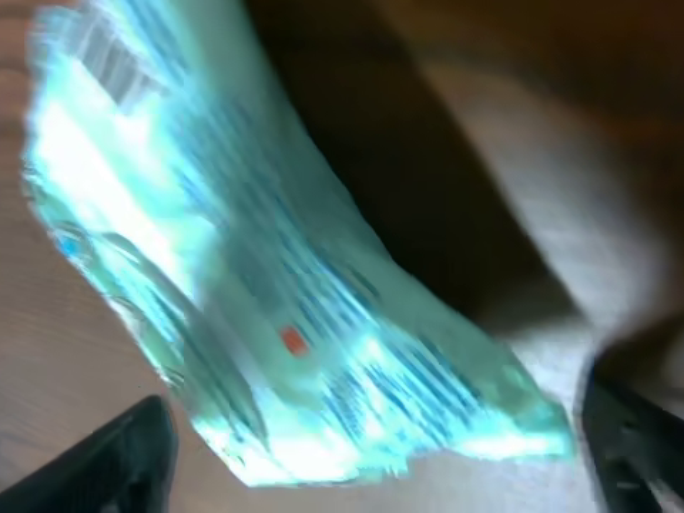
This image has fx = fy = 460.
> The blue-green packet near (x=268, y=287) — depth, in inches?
Approximately 3.2 in.
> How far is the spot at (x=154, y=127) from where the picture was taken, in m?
Approximately 0.079 m.
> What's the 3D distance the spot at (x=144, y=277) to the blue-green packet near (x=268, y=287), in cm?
Estimated: 2.5 cm.
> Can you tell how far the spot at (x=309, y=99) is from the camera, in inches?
3.7 in from the camera.
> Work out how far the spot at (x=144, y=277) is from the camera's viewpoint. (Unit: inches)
Somewhere near 3.5 in.
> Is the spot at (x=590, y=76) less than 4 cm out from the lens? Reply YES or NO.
NO
